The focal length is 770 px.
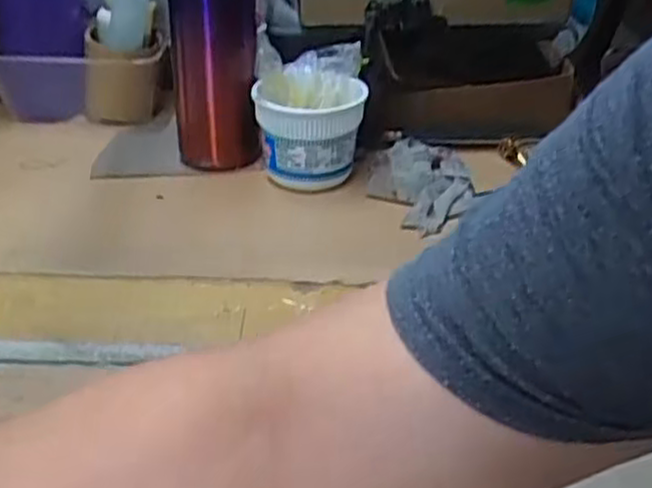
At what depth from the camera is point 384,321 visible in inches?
9.63

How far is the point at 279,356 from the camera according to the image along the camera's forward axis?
267 millimetres

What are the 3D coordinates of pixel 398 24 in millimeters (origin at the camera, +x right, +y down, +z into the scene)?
(66, -203, 713)

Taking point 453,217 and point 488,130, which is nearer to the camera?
point 453,217

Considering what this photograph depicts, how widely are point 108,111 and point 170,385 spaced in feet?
1.929

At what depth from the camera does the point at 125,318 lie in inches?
18.92

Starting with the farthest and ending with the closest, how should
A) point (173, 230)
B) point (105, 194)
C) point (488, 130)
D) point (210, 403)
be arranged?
1. point (488, 130)
2. point (105, 194)
3. point (173, 230)
4. point (210, 403)

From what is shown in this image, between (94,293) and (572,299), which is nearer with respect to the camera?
(572,299)

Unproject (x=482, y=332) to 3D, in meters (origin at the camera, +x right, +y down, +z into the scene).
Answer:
(0.044, 0.025, 0.221)

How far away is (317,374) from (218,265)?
0.292 meters

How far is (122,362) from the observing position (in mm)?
451

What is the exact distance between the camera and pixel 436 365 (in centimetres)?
22.8

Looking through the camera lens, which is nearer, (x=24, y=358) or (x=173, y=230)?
(x=24, y=358)

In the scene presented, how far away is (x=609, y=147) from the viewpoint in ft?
0.680

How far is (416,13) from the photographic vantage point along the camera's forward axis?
0.729 m

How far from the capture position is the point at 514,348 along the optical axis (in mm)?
216

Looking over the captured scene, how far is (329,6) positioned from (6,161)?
1.088 ft

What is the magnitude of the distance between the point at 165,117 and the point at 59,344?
388mm

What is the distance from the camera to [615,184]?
20.3 centimetres

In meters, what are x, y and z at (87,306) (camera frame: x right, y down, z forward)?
(-0.154, 0.040, 0.491)

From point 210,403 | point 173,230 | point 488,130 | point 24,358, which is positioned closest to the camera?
point 210,403

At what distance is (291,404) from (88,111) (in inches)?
23.83

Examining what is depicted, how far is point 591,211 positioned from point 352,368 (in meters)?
0.088
